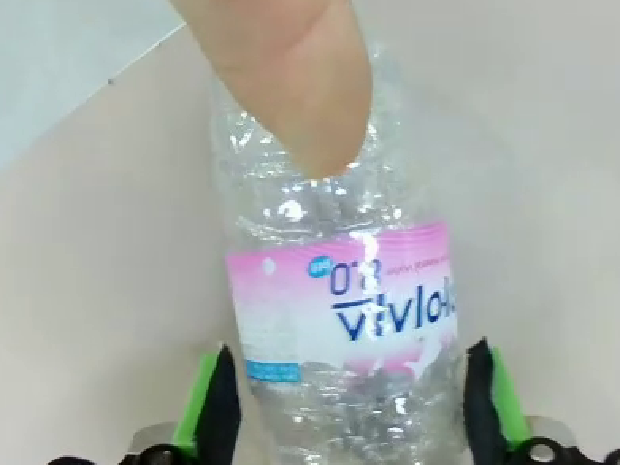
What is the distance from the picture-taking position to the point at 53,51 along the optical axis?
109.2 centimetres

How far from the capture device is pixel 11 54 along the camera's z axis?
1.099 meters

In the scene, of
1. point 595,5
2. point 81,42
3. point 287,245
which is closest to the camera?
point 287,245

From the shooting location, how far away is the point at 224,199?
13.8 cm

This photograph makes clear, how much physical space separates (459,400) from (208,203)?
94 mm

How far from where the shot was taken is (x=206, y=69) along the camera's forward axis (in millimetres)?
173

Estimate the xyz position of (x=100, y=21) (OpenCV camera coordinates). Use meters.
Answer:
(-0.436, -0.436, 1.083)

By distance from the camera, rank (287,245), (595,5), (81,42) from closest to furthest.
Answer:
1. (287,245)
2. (595,5)
3. (81,42)

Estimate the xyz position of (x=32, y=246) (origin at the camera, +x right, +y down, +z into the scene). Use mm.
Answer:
(-94, 5, 179)

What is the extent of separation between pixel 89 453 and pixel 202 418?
3.59 inches

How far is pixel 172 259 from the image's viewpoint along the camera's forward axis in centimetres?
17.7

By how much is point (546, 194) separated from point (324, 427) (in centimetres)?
9.9

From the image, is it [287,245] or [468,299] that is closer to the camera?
[287,245]

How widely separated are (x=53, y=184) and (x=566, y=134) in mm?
168

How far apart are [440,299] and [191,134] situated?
3.66 inches

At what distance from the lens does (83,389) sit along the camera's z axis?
181 mm

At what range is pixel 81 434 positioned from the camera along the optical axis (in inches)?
7.17

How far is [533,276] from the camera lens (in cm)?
17.1

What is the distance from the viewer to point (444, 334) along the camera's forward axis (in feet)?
0.425

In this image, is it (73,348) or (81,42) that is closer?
(73,348)

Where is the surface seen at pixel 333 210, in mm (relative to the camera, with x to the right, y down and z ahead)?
(5, -5, 126)

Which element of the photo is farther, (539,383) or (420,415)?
(539,383)

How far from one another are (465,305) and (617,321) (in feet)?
0.177
